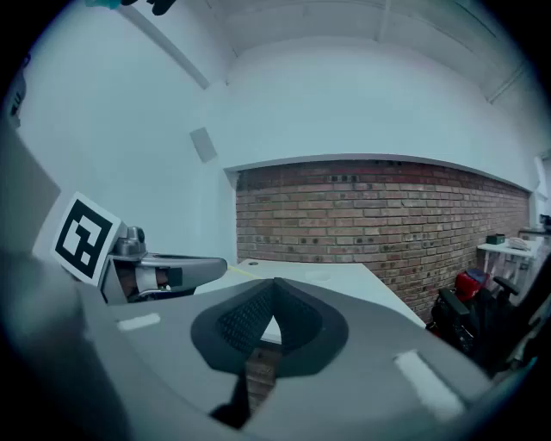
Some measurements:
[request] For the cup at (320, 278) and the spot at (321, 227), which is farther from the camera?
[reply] The spot at (321, 227)
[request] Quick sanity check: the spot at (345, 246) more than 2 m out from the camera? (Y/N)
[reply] N
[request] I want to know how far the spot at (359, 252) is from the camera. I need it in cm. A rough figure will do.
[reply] 76 cm
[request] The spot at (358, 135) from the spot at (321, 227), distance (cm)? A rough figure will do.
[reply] 64 cm
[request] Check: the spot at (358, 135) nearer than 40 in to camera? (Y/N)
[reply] Y
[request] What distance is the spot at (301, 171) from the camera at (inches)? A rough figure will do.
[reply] 34 in
